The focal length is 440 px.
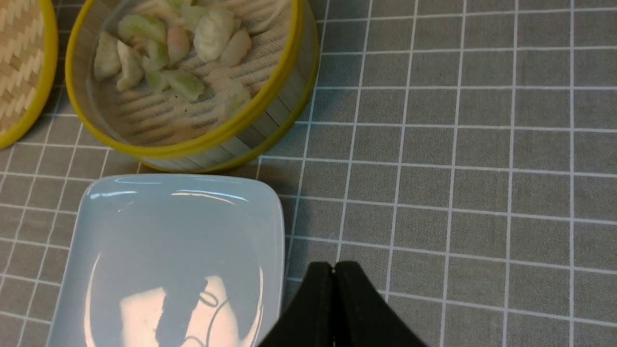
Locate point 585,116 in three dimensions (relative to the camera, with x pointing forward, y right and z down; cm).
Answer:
(37.9, 23.1, -5.6)

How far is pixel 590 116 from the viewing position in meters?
0.378

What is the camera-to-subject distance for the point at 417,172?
40.3 cm

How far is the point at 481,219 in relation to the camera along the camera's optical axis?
14.89 inches

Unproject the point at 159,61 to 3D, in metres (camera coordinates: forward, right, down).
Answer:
(0.460, -0.166, -0.126)

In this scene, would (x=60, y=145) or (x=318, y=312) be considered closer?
(x=318, y=312)

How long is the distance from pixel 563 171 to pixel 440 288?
14.4 centimetres

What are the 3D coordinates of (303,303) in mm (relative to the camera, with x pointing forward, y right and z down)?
(91, -3, 26)

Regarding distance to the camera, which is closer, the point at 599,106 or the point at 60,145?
the point at 599,106

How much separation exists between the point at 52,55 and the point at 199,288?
0.330 m

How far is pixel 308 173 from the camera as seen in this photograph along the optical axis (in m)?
0.431

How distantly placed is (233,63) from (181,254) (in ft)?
0.656

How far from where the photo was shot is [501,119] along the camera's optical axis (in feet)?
1.302

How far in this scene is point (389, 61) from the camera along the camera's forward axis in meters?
0.442

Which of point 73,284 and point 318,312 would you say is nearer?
point 318,312

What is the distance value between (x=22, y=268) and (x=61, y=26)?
313mm

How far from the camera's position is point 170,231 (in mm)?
449

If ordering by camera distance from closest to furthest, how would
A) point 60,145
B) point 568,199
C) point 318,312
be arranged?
point 318,312
point 568,199
point 60,145

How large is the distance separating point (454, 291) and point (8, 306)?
472mm

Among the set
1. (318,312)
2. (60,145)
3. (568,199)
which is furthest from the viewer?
(60,145)

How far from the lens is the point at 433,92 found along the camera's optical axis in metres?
0.420

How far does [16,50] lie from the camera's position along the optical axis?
1.810 feet

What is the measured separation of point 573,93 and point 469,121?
8.9 centimetres
